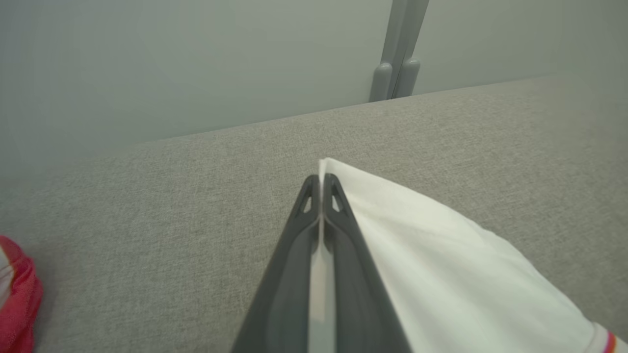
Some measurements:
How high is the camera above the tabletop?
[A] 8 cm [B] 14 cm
[B] 14 cm

